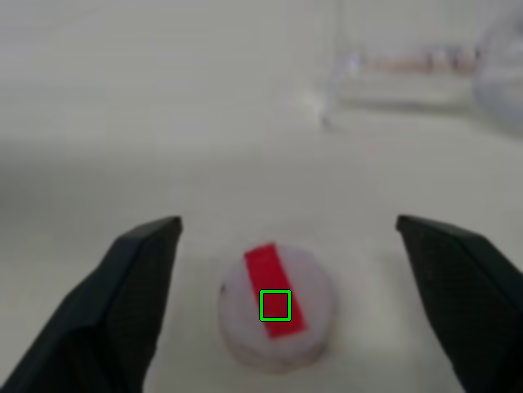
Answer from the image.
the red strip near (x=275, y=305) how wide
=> 0.010 meters
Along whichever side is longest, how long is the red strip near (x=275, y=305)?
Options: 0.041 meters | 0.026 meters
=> 0.026 meters
